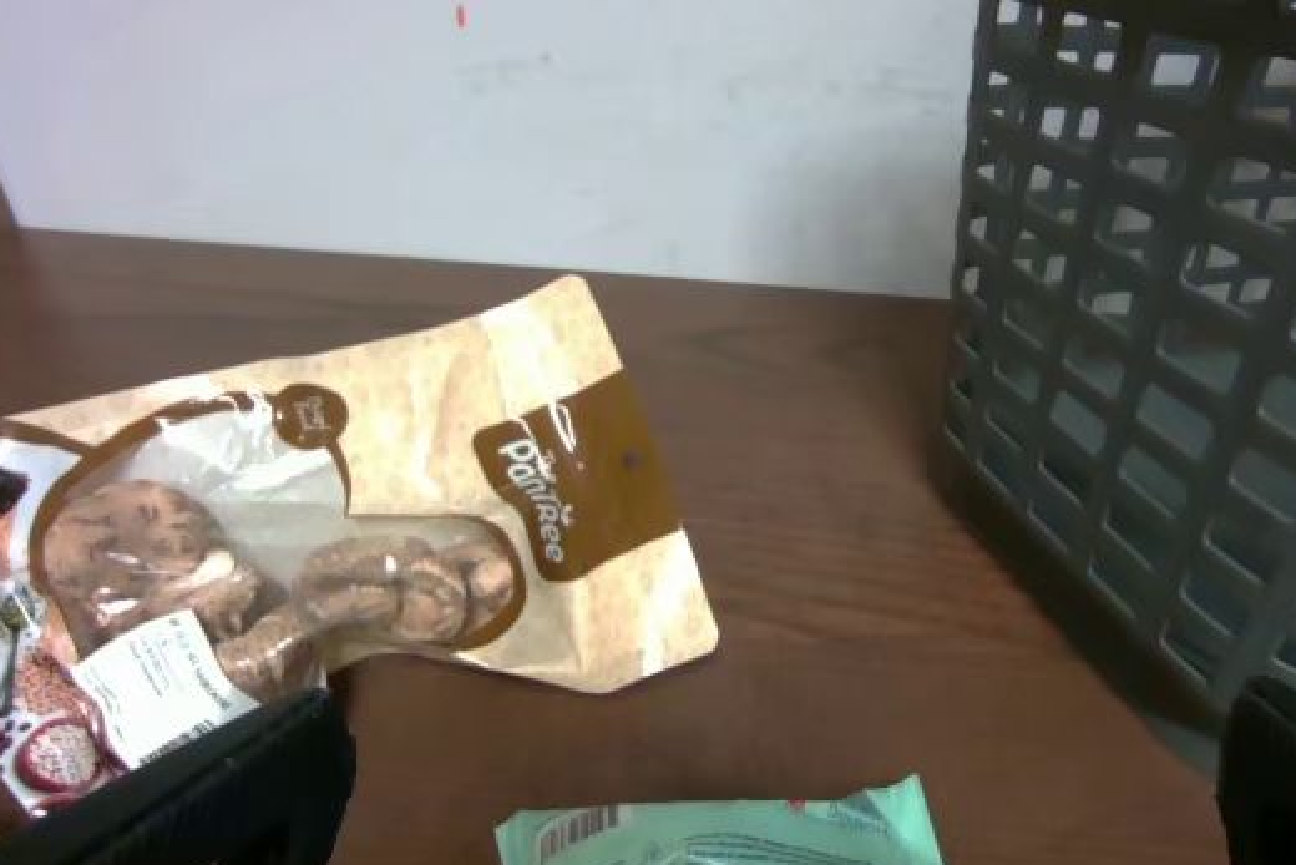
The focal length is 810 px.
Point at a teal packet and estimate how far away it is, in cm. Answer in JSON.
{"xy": [736, 848], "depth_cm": 19.3}
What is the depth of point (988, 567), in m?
0.357
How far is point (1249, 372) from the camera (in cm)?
21.9
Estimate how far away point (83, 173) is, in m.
0.584
